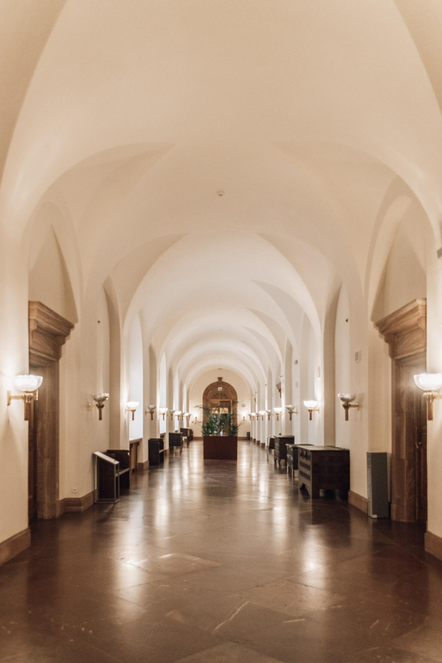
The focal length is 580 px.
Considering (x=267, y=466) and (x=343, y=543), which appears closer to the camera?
(x=343, y=543)

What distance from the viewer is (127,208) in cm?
845

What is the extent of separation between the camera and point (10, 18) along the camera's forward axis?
4266mm

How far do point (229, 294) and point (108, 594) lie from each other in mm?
12823

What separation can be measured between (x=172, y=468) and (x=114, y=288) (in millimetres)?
6251

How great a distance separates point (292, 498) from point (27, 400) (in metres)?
5.39

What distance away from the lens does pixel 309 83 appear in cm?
555

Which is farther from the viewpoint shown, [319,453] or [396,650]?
[319,453]

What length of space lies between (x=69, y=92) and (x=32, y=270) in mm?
2728

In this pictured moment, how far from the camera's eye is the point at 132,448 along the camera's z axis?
46.6 ft

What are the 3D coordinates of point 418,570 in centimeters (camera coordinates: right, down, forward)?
(177, 215, 524)

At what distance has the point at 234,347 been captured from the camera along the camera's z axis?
96.9 feet

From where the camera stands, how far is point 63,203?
7598 mm

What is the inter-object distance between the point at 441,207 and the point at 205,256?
7.56 metres

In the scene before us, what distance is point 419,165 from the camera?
574 centimetres

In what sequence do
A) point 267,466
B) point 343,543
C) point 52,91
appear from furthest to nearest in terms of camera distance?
point 267,466 > point 343,543 > point 52,91

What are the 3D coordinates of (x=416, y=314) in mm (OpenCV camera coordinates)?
(2194, -188, 6559)

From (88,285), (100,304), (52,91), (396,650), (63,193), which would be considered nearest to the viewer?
(396,650)

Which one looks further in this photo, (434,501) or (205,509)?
(205,509)

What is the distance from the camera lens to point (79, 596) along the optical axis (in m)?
4.48

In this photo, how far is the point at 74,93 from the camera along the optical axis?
5.31m

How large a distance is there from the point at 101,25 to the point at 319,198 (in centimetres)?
428

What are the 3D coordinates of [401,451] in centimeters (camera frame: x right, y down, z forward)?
(243, 161, 783)
